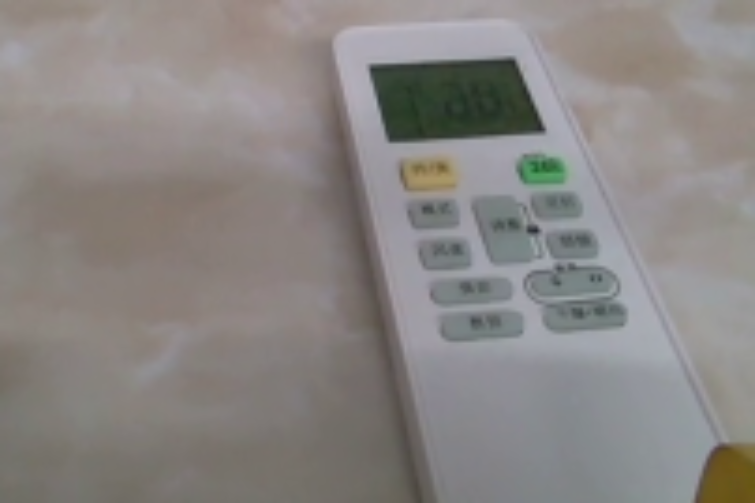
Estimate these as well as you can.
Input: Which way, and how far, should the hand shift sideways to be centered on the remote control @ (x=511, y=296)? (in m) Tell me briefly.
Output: 0.047 m right or so.
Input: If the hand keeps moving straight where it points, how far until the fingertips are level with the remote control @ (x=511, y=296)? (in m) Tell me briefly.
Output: 0.071 m along the approach axis.
